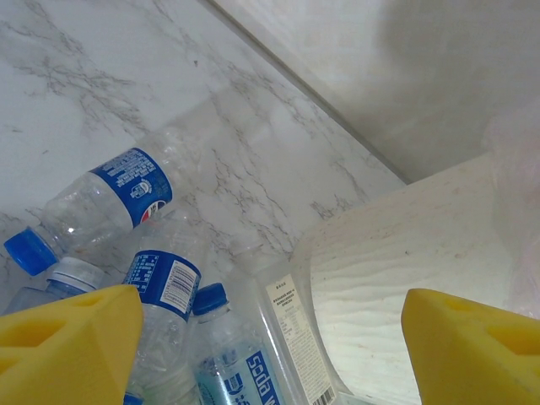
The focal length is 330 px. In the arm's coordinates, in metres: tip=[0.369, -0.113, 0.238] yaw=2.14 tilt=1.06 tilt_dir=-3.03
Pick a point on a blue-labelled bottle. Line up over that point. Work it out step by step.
Blue-labelled bottle: pixel (233, 370)
Where the gripper would land: (95, 319)
Error right in the picture ≈ 0.097 m
Error up in the picture ≈ -0.036 m
Picture right, in the arm's axes = (cos(yaw), sin(yaw)) = (cos(2.14), sin(2.14)) = (-0.539, 0.842)
Picture up, in the arm's axes = (-sin(yaw), cos(yaw)) = (-0.842, -0.539)
Move = error right × picture right + error up × picture up = 0.097 × (-0.539, 0.842) + (-0.036) × (-0.842, -0.539) = (-0.022, 0.101) m
Goal = tip + move = (0.369, -0.113) + (-0.022, 0.101) = (0.347, -0.012) m
Distance to move = √((-0.022)² + 0.101²) = 0.103 m
Lined up to begin with (within 0.02 m)? 0.103 ≥ 0.02, so no
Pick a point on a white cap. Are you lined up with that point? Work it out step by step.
White cap: pixel (72, 272)
Where the gripper would land: (95, 319)
Error right in the picture ≈ -0.029 m
Error up in the picture ≈ 0.029 m
Picture right, in the arm's axes = (cos(yaw), sin(yaw)) = (cos(2.14), sin(2.14)) = (-0.539, 0.842)
Picture up, in the arm's axes = (-sin(yaw), cos(yaw)) = (-0.842, -0.539)
Move = error right × picture right + error up × picture up = -0.029 × (-0.539, 0.842) + 0.029 × (-0.842, -0.539) = (-0.009, -0.040) m
Goal = tip + move = (0.369, -0.113) + (-0.009, -0.040) = (0.360, -0.153) m
Distance to move = √((-0.009)² + (-0.040)²) = 0.041 m
Lined up (within 0.02 m)? 0.041 ≥ 0.02, so no
